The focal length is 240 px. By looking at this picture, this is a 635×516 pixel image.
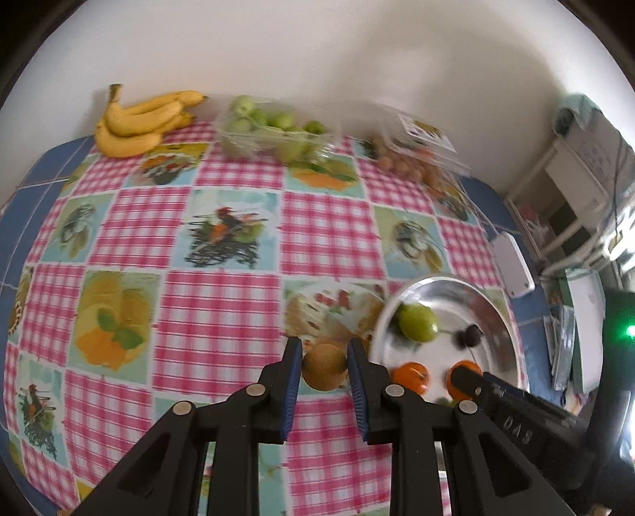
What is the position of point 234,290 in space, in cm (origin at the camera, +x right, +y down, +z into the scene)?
(-8.8, 1.1, 23.6)

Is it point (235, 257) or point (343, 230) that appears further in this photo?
point (343, 230)

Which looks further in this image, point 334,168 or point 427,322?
point 334,168

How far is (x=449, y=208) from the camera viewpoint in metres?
0.394

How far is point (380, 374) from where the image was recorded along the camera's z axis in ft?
0.280

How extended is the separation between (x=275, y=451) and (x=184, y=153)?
0.425 m

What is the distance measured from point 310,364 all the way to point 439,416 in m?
0.069

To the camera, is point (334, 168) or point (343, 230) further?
point (334, 168)

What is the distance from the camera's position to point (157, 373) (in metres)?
0.178

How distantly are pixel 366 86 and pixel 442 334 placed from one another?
1.447 feet

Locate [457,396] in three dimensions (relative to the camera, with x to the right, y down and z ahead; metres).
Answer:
(0.121, 0.105, 0.176)

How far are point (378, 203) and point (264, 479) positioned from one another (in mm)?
370

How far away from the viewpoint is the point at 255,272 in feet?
0.823

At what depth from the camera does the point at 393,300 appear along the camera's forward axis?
0.238 m

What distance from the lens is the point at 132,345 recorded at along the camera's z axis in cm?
18.1

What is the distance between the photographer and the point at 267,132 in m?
0.286

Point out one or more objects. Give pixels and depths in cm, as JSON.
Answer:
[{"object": "brown kiwi", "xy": [323, 367], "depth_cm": 11.5}, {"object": "steel plate", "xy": [496, 313], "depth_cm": 27.2}, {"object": "orange", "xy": [410, 377], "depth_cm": 20.7}, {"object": "green fruit", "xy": [417, 322], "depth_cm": 23.5}]

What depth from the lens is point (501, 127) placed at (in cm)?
38.4
